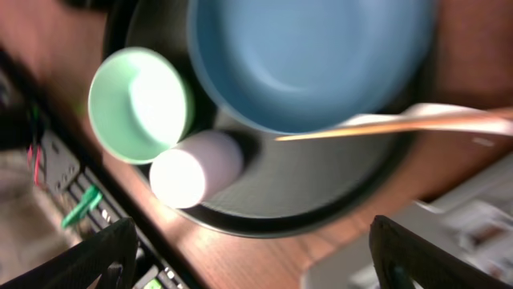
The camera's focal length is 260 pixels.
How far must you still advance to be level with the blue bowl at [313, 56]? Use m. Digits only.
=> 0.211
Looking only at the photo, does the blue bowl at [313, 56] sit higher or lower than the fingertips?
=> higher
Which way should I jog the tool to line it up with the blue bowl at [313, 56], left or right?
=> right
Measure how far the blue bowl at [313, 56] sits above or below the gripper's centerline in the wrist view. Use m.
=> up: 0.041
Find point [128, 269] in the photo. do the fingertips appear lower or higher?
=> higher
